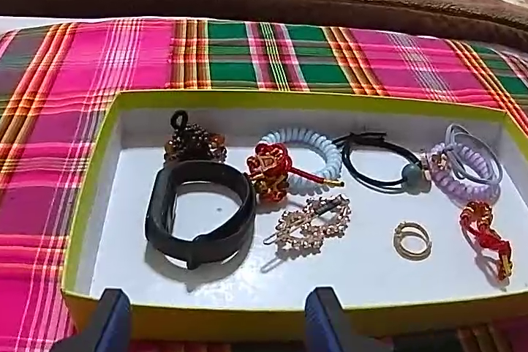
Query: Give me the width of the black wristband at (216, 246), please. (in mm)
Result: Approximately 51 mm.
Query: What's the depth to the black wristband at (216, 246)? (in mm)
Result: Somewhere near 209 mm.
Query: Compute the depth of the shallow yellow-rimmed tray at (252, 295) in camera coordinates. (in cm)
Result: I'd estimate 20.5 cm.
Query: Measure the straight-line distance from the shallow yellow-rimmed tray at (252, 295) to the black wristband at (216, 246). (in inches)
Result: 1.1 in
